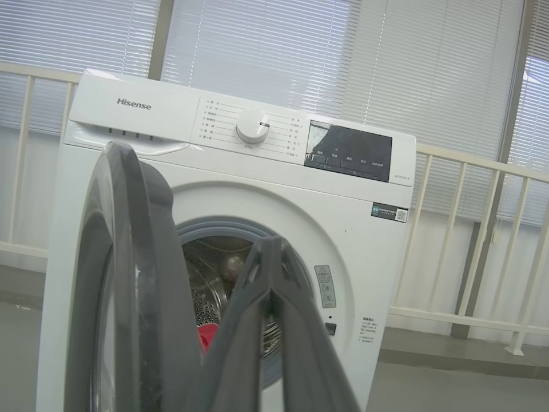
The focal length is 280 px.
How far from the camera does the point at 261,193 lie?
457 millimetres

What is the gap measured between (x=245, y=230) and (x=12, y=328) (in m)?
1.049

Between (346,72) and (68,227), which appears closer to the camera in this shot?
(68,227)

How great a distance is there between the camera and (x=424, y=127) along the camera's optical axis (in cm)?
114.3

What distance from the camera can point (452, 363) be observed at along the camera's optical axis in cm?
119.6

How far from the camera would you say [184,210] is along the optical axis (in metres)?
0.458

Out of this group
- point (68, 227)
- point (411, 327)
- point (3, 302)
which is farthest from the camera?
point (411, 327)

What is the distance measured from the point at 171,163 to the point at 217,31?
0.887 meters

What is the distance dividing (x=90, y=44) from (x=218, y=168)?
1027mm

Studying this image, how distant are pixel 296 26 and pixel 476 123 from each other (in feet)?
2.793

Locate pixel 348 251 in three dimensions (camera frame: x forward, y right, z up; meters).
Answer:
(0.458, 0.121, -0.075)

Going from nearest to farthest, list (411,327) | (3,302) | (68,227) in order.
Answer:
(68,227) < (3,302) < (411,327)

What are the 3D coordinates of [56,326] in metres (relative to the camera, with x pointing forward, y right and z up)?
(0.436, -0.354, -0.196)

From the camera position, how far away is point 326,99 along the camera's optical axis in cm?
111.6

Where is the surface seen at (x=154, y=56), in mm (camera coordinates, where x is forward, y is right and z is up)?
(1043, -465, 580)

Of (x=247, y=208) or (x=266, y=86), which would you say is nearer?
(x=247, y=208)

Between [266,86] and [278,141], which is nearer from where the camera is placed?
[278,141]

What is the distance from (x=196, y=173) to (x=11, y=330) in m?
1.028

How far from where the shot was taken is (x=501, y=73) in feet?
3.721

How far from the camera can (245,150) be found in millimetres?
448

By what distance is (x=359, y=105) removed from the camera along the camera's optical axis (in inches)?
44.26

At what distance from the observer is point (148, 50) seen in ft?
3.420

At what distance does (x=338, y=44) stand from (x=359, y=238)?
3.144ft
